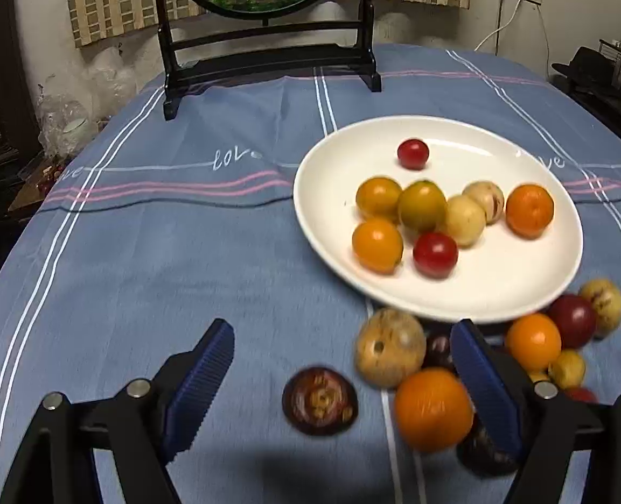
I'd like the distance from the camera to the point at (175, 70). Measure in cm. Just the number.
48
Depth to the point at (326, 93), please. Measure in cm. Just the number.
48
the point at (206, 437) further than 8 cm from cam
Yep.
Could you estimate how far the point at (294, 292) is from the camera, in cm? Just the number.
23
